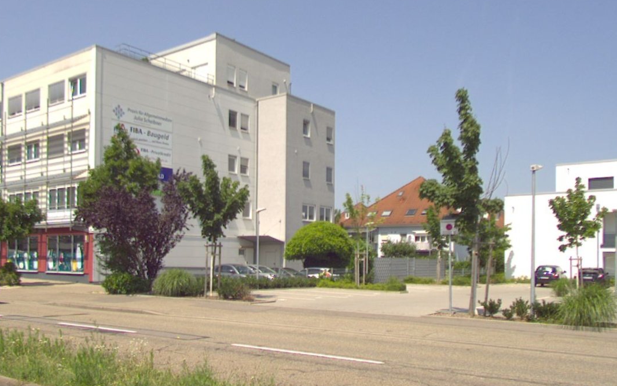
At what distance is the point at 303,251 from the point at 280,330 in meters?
21.7

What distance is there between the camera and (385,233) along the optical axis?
234ft

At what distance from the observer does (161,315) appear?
17.0 meters

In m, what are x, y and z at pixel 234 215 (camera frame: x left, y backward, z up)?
(2.80, -21.65, -0.85)

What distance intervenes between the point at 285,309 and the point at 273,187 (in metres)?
28.1

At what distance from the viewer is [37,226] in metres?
35.6

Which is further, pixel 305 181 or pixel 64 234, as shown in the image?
pixel 305 181

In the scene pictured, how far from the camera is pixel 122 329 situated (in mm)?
12939

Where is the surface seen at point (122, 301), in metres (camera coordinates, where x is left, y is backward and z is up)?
(6.94, -20.78, -3.91)

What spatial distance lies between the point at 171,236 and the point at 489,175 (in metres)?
13.5

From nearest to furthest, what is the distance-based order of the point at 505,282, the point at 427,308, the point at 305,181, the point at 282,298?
the point at 427,308
the point at 282,298
the point at 505,282
the point at 305,181

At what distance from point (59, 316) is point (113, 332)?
5.10 metres

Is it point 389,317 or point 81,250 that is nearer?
point 389,317

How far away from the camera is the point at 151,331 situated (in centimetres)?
1256

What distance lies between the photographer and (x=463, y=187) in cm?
1543

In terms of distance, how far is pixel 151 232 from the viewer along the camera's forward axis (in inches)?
890

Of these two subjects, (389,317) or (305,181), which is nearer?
(389,317)

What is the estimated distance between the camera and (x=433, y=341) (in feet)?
39.3

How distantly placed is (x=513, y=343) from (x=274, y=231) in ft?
114

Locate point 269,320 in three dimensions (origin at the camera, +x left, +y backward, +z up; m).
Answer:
(1.07, -15.47, -3.37)

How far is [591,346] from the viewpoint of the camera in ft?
36.4

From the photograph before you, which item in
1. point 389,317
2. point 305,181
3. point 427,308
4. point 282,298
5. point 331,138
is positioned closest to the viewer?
point 389,317

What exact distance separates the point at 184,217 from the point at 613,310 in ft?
53.9
